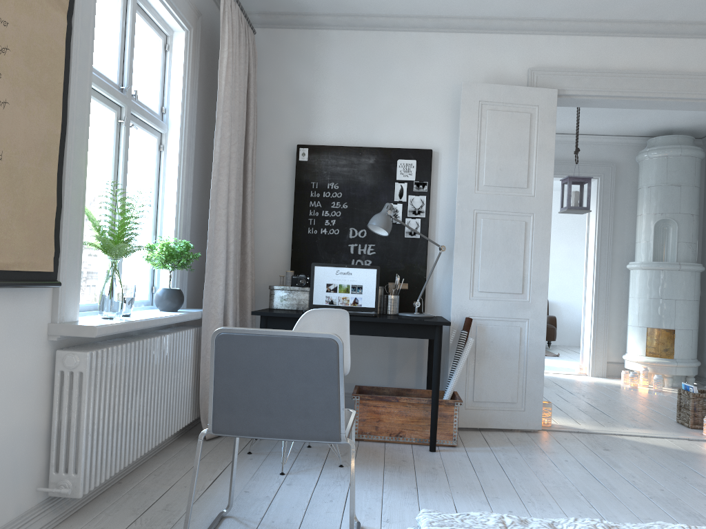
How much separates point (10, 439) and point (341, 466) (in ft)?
5.29

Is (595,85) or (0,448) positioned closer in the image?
(0,448)

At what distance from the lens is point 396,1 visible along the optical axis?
13.2 feet

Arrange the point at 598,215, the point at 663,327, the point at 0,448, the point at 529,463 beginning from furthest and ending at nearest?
the point at 598,215, the point at 663,327, the point at 529,463, the point at 0,448

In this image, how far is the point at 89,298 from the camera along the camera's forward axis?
2.80 meters

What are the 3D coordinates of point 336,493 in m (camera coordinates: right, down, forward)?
(-0.07, 0.98, 2.76)

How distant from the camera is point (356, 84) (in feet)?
14.2

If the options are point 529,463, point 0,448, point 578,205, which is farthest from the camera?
point 578,205

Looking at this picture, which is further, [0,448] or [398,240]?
[398,240]

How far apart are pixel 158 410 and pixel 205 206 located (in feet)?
4.97

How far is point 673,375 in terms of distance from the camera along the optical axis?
21.6 feet

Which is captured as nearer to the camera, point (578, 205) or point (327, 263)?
point (327, 263)

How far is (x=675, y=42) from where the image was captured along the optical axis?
4200mm

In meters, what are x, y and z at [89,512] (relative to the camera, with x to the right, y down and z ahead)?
(-1.04, 0.93, 2.40)

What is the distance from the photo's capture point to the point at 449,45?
430 centimetres

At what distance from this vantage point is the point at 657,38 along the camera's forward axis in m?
4.21

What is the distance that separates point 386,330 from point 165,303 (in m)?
1.25

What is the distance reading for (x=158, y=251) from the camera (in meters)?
3.31

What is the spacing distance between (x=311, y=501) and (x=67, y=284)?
53.1 inches

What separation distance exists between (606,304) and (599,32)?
375 centimetres

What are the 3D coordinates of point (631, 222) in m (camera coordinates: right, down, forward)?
(3.26, -0.62, 7.16)

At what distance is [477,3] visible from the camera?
398 centimetres

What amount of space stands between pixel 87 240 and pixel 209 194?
1.43 meters
